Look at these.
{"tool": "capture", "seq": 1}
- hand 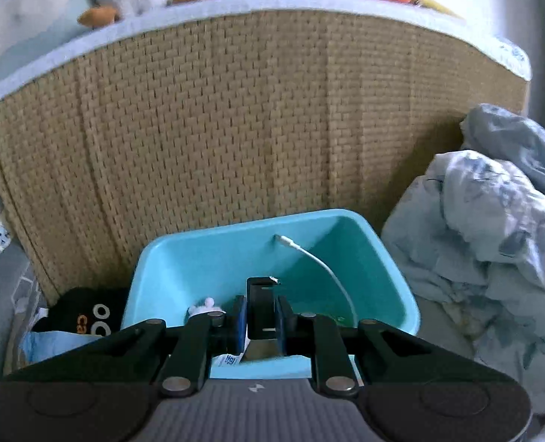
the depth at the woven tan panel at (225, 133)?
35.4 centimeters
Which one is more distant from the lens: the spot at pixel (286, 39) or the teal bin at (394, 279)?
The spot at pixel (286, 39)
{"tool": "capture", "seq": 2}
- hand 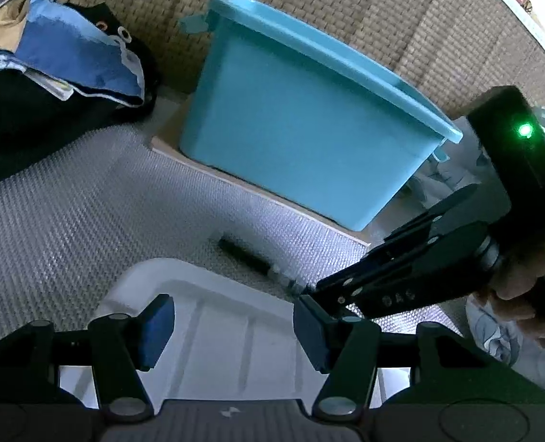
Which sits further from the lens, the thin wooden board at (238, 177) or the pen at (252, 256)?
The thin wooden board
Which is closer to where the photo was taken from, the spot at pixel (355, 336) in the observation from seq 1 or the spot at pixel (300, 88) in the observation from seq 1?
The spot at pixel (355, 336) in the observation from seq 1
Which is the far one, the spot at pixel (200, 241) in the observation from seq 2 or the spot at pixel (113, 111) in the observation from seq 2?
The spot at pixel (113, 111) in the observation from seq 2
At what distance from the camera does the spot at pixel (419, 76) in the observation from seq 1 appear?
37.0 centimeters
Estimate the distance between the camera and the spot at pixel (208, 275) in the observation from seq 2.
21.4 centimeters
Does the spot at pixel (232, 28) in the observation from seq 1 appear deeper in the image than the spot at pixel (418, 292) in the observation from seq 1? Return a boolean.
False
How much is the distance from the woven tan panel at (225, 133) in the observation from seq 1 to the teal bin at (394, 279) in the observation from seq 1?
26.8 centimeters
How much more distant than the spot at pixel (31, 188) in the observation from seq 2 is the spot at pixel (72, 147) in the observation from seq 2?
5.8 centimeters
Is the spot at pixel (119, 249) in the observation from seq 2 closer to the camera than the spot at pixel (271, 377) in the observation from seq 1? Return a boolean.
False
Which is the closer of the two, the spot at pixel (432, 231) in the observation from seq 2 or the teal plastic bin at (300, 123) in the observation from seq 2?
The spot at pixel (432, 231) in the observation from seq 2
